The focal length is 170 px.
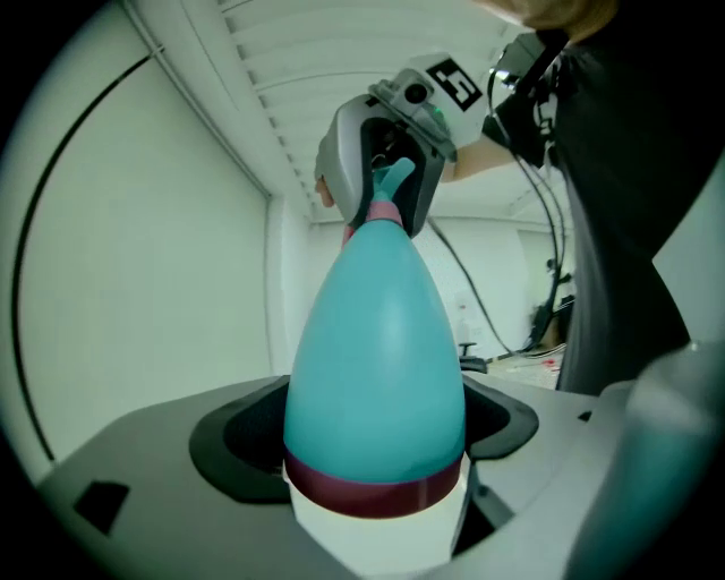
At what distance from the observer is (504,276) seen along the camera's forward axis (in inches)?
103.32

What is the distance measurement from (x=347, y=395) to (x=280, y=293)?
1858 millimetres

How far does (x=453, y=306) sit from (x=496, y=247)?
150.1cm

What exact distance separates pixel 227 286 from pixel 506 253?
4.087 m

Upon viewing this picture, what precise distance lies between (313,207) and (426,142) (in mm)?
3073

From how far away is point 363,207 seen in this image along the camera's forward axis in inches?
3.49

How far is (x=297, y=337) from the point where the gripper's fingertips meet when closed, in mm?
2053

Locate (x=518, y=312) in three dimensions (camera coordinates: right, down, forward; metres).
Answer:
(2.725, 0.394, 2.552)

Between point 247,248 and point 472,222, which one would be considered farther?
point 472,222

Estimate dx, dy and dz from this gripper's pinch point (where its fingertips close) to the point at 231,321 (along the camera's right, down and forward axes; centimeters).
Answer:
(-108.7, 18.7, 101.5)

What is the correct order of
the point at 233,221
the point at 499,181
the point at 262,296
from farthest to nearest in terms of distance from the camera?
the point at 499,181 → the point at 262,296 → the point at 233,221

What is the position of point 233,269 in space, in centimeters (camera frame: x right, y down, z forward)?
(-112.8, -18.0, 120.8)

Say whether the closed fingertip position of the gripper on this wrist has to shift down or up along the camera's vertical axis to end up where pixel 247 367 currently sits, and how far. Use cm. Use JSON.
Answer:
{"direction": "down", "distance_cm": 60.2}

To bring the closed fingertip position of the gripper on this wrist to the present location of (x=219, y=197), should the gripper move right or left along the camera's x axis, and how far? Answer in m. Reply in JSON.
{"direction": "left", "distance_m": 1.190}

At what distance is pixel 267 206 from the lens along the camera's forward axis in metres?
1.784

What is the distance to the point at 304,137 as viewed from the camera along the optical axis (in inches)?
55.35

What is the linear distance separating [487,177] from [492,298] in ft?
6.414

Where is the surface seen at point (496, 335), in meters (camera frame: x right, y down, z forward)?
(2.143, 0.764, 2.455)

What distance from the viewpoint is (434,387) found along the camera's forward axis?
0.065 meters

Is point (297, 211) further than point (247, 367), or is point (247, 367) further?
point (297, 211)

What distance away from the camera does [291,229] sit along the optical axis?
203.4 centimetres

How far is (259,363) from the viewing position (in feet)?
4.565

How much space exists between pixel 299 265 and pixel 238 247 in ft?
3.196

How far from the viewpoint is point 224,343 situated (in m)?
1.012

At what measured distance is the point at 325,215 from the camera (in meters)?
2.770

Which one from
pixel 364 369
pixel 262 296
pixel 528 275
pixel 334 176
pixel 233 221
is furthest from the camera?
pixel 528 275
